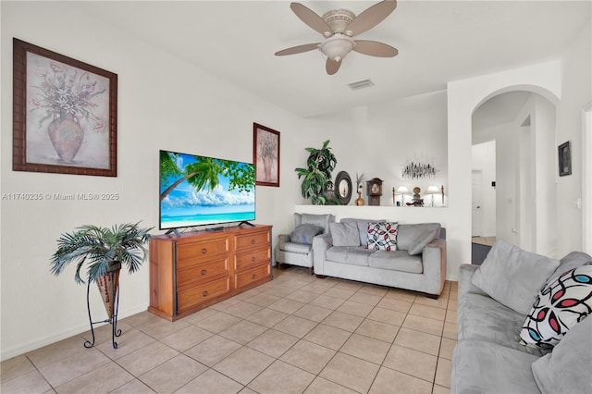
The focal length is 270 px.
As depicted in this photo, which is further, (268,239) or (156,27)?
(268,239)

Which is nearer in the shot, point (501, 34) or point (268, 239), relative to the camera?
point (501, 34)

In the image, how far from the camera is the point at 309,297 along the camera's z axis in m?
3.22

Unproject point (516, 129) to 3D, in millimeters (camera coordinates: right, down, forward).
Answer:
(4525, -1394, 5555)

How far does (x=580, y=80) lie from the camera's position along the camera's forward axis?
271cm

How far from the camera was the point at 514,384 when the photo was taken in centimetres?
105

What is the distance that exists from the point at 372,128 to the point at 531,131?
3580mm

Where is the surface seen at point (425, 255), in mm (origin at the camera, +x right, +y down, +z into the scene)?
(1515, 685, 3156)

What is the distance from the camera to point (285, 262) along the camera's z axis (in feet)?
14.5

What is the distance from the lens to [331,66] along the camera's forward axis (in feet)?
9.11

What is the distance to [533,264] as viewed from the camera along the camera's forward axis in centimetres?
176

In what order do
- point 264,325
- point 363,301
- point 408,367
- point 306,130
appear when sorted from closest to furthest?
point 408,367 → point 264,325 → point 363,301 → point 306,130

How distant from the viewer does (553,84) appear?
328 centimetres

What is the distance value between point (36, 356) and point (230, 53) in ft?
10.6

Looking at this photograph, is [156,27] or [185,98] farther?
[185,98]

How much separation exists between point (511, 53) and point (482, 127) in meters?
3.77

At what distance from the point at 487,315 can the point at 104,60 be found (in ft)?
12.2

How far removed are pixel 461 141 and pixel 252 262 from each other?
3320 mm

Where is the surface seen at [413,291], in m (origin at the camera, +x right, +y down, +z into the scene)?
(1.47, 1.18, 3.38)

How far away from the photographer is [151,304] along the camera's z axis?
287 cm

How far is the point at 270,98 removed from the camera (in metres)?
4.46

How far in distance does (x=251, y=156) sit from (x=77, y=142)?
2250 millimetres

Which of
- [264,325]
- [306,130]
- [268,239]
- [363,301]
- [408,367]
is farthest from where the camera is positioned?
[306,130]
